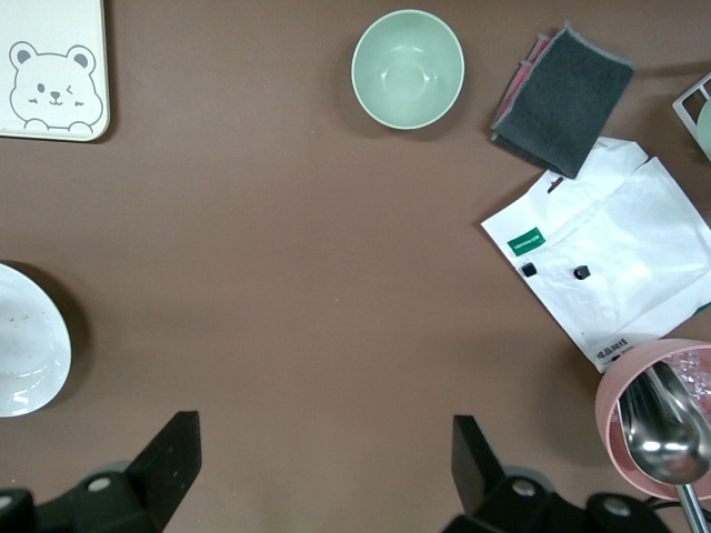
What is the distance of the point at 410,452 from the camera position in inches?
24.24

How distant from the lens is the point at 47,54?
1.694 ft

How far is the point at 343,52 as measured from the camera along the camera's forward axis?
1.663ft

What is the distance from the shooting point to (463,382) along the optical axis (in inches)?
23.22

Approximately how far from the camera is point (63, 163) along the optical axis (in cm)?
54.7

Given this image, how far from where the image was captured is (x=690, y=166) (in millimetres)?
519

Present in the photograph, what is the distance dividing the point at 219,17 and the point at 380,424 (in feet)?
1.85

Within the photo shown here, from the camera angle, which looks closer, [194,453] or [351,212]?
[194,453]

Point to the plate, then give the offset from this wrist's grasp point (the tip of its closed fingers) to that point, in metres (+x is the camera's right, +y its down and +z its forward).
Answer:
(21,344), offset (-0.456, 0.046, 0.427)

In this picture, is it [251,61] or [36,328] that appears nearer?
[251,61]

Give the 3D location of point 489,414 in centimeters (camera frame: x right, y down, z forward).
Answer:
(18.3, 20.5, 59.9)

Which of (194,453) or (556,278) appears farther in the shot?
(556,278)

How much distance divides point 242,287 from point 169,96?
0.833 feet

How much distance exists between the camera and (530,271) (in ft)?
1.80

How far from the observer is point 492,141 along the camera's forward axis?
522 mm

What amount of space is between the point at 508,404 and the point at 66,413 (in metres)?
0.64

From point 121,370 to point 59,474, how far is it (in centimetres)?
20.8

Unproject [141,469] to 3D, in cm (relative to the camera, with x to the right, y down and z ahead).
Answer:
(-5.8, 5.3, 11.3)
